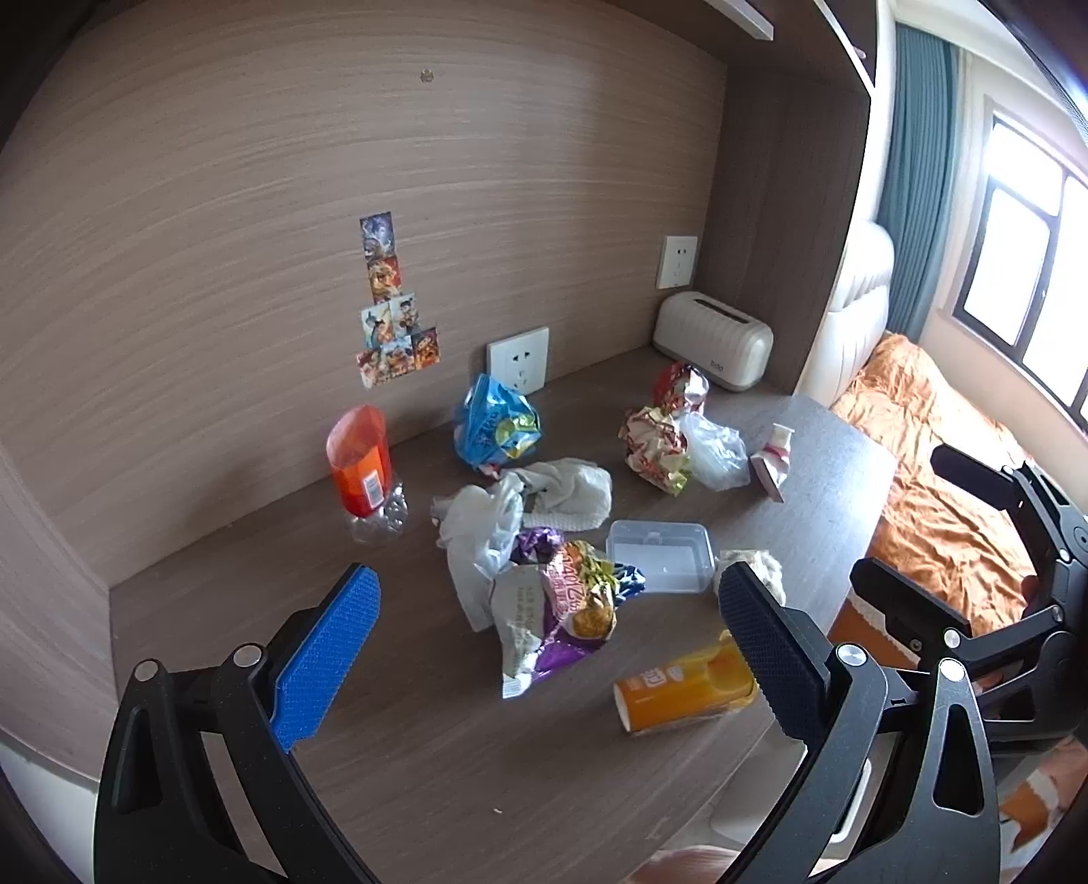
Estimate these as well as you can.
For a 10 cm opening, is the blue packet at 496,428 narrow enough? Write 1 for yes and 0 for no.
1
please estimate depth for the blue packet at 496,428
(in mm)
The depth is 395 mm.
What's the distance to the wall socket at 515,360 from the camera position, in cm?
I'd estimate 47.1 cm.
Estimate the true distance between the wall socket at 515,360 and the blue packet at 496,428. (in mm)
I'd say 113 mm.
